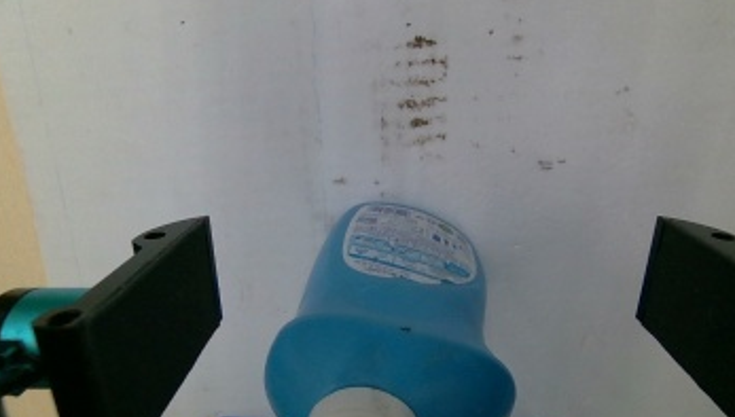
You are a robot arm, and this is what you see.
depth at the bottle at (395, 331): 0.136 metres
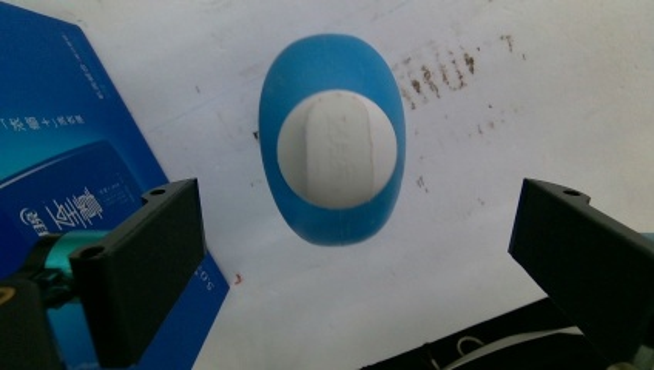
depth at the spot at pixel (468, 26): 0.257 metres
